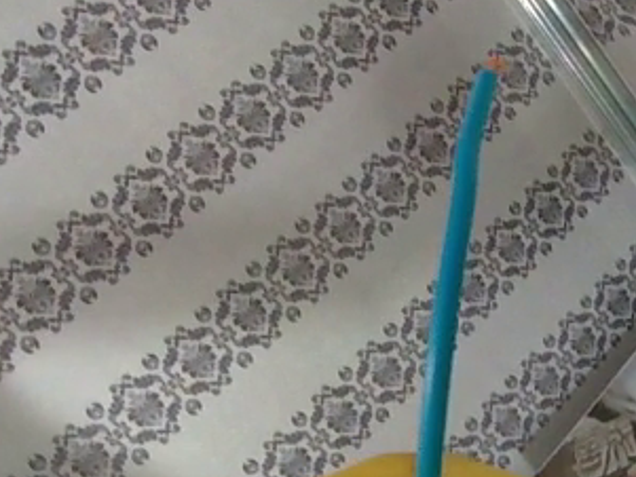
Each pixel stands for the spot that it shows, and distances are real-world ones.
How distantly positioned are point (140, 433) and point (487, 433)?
1.110ft

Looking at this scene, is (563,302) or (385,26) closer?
(385,26)

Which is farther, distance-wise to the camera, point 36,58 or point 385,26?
point 385,26

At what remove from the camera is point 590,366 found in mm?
874

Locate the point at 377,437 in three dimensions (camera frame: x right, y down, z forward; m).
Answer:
(0.059, 0.191, 0.811)

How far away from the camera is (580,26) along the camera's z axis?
814 mm

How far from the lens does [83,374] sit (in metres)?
0.733

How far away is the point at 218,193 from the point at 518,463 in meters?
0.414

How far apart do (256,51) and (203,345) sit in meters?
0.267

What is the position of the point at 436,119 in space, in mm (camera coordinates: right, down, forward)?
(118, -118, 810)

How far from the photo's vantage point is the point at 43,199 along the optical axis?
715 millimetres

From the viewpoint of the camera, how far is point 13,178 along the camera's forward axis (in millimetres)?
707

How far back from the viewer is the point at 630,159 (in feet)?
2.827

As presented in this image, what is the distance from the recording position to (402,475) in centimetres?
8.6

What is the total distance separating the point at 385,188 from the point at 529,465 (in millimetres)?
326

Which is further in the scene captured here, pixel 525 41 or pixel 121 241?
pixel 525 41

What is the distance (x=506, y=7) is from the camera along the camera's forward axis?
0.823m

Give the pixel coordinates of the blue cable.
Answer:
[451,302]
